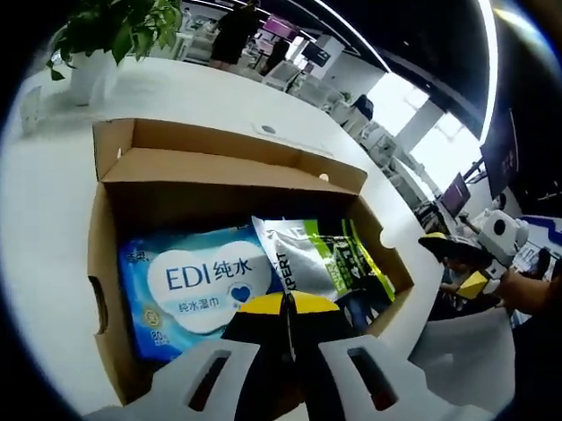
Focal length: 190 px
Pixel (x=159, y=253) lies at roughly 5 inches from the camera.
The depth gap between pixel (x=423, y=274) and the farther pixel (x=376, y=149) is 155 inches.
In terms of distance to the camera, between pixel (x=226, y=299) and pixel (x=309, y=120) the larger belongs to pixel (x=309, y=120).
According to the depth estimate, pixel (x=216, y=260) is 6 inches from the camera.
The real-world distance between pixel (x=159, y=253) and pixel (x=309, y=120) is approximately 30 inches.
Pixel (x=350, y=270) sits 6 inches from the camera.
